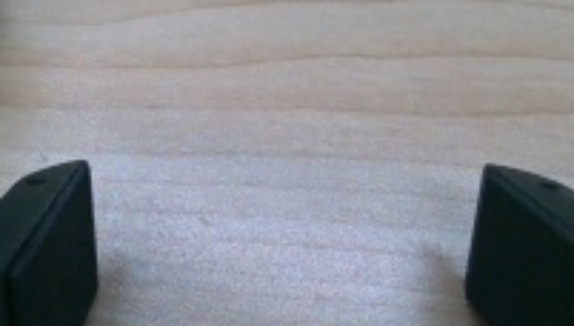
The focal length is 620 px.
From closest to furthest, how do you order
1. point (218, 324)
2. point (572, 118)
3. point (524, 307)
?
1. point (524, 307)
2. point (218, 324)
3. point (572, 118)

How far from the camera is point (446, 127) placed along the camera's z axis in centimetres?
12.7

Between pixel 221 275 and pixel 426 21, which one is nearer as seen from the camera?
pixel 221 275

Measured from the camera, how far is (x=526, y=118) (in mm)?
130

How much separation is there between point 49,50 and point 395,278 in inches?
3.31

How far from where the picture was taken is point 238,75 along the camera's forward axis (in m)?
0.129

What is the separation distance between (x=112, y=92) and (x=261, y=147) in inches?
1.28

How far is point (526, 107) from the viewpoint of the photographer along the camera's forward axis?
0.132m

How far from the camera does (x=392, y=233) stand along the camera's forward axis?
115mm

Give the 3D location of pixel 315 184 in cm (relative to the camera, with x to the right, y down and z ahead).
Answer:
(0.5, 0.4, 11.8)

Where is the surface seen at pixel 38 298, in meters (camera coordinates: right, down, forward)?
(-0.028, 0.016, 0.068)

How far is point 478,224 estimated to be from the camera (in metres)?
0.093

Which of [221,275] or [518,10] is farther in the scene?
[518,10]

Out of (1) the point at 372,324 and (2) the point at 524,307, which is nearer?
(2) the point at 524,307

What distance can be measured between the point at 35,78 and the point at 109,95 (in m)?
0.016

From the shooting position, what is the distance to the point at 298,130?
12.4 cm

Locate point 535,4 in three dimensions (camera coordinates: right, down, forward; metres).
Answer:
(0.056, -0.036, 0.146)

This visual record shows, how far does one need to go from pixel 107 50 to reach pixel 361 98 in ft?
0.178

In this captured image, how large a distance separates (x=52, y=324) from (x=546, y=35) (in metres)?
0.120

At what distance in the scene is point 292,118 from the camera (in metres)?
0.125

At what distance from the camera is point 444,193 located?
120 millimetres

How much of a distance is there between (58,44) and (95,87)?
0.56 inches

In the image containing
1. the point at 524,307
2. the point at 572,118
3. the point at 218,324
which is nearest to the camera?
the point at 524,307
